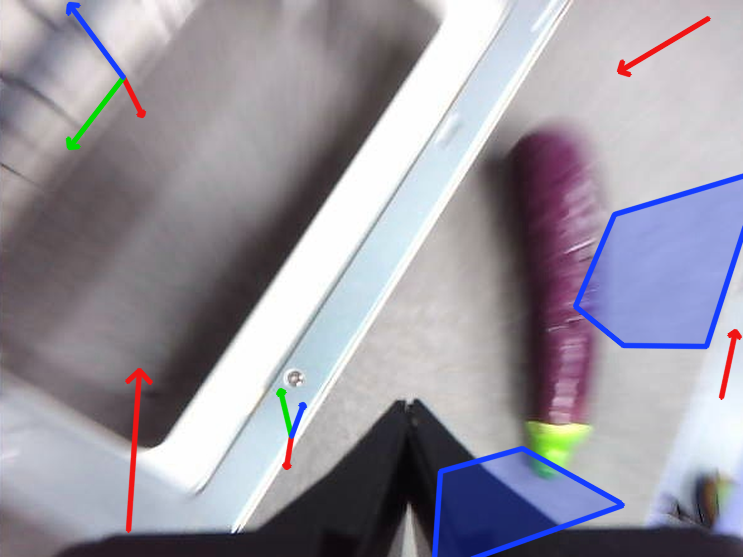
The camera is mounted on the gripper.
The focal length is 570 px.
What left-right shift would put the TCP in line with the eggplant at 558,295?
7.2 centimeters to the right
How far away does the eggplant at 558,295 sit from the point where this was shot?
roughly 27.5 centimeters
